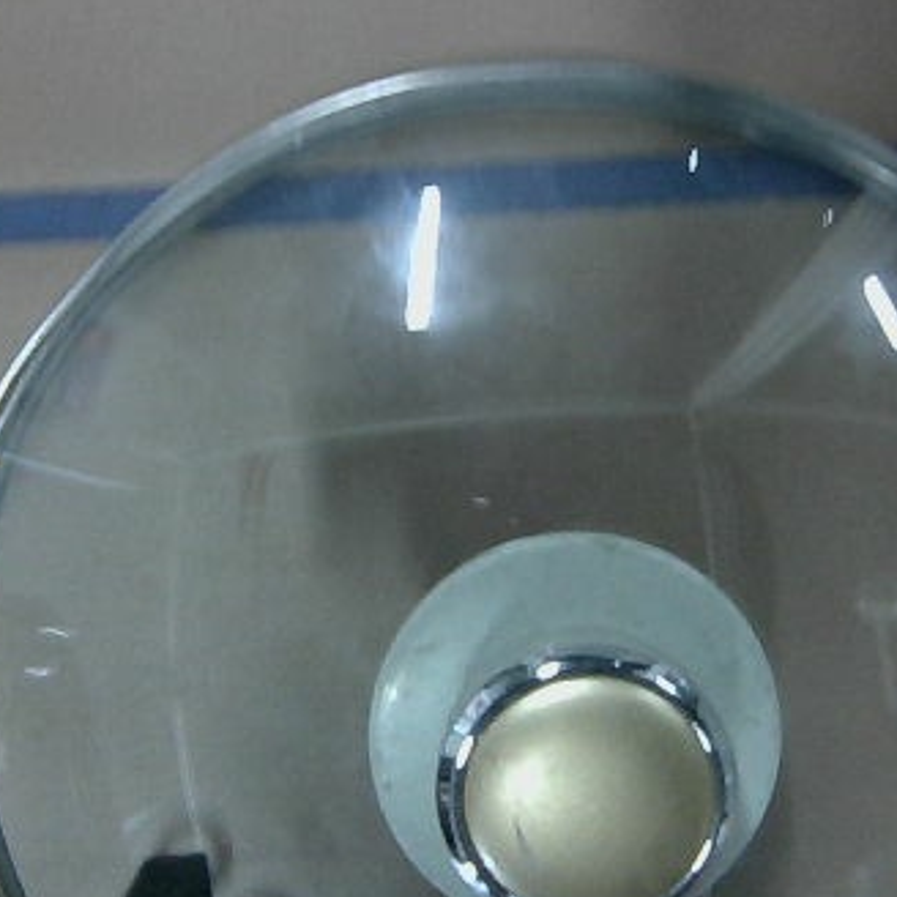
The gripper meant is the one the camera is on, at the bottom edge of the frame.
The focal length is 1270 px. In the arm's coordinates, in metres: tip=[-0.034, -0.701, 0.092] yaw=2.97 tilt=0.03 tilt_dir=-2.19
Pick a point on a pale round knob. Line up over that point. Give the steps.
Pale round knob: pixel (589, 794)
Spot straight below the gripper: (574, 809)
Error right in the image ≈ 0.002 m
Error up in the image ≈ 0.002 m
Image right, in the arm's axes = (cos(yaw), sin(yaw)) = (cos(2.97), sin(2.97)) = (-0.985, 0.171)
Image up, in the arm's axes = (-sin(yaw), cos(yaw)) = (-0.171, -0.985)
Move = error right · image right + error up · image up = 0.002 · (-0.985, 0.171) + 0.002 · (-0.171, -0.985) = (-0.002, -0.002) m
Goal = tip + move = (-0.034, -0.701) + (-0.002, -0.002) = (-0.036, -0.703) m
Distance to move = √((-0.002)² + (-0.002)²) = 0.003 m
Lined up before moving (within 0.02 m)? 0.003 < 0.02, so yes
